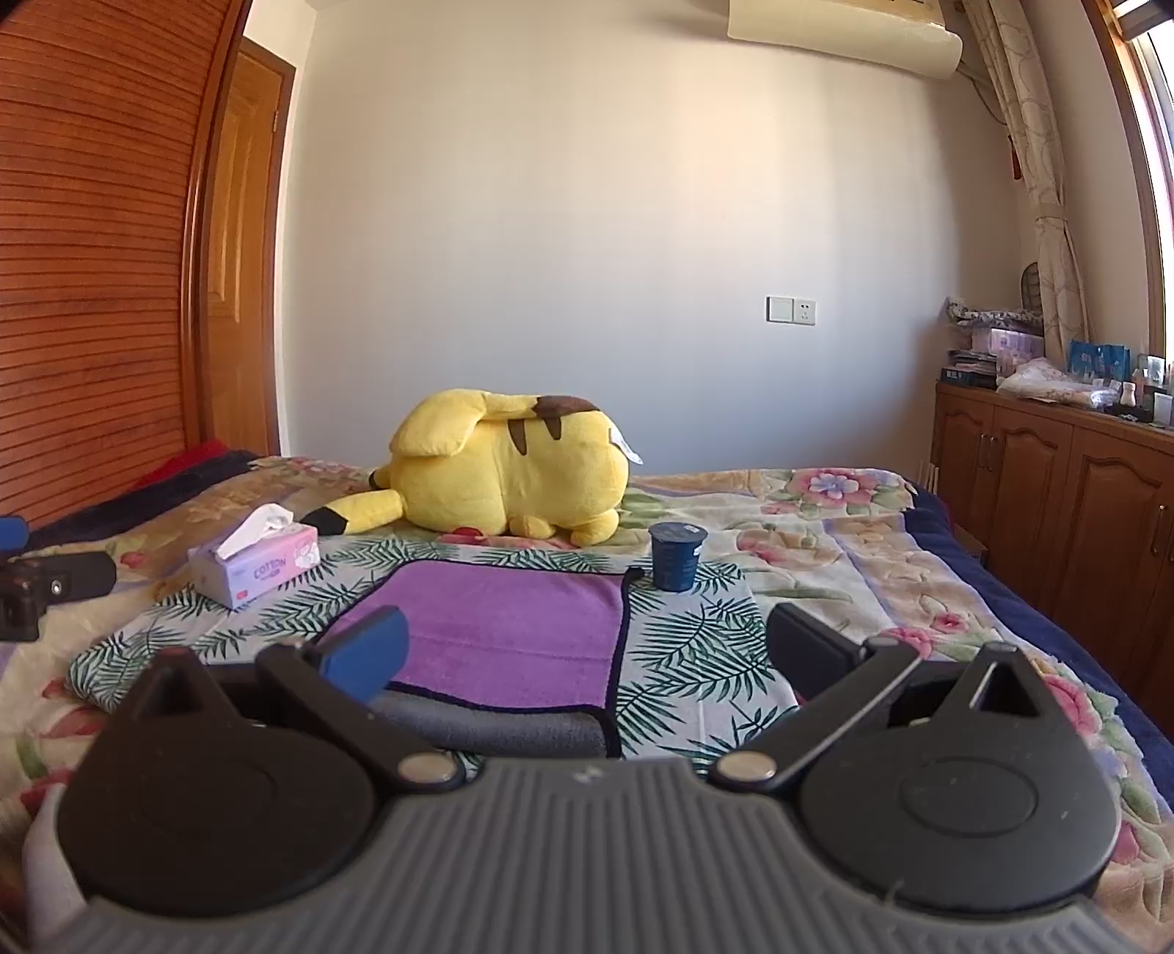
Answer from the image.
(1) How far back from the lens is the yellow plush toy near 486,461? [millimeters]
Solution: 805 mm from the camera.
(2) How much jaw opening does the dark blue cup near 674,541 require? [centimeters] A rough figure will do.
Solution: My estimate is 5 cm.
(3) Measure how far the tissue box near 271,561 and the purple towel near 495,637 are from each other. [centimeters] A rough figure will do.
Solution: Straight line: 29 cm.
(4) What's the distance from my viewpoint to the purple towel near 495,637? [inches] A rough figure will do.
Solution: Around 19 in.
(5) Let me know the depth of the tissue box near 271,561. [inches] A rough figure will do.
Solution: The camera is 21 in from the tissue box near 271,561.
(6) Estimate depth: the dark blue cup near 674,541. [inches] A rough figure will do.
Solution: About 23 in.
